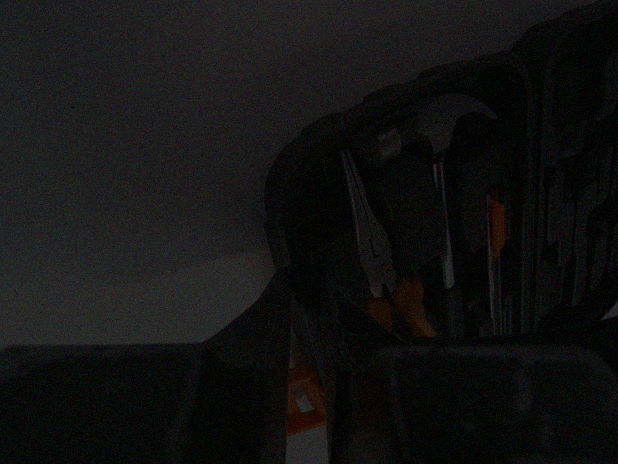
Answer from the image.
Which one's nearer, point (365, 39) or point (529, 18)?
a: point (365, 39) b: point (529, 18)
a: point (365, 39)
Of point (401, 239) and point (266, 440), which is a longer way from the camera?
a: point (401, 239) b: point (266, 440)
a: point (401, 239)
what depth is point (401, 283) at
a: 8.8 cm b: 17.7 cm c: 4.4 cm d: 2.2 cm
b: 17.7 cm
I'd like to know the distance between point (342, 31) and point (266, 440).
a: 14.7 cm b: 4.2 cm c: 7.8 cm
a: 14.7 cm
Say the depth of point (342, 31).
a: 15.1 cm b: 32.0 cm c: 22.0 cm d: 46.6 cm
a: 15.1 cm
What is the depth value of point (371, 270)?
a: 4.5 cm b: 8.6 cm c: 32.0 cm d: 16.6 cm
d: 16.6 cm
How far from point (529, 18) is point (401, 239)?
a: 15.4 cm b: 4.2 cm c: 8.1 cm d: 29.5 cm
a: 15.4 cm
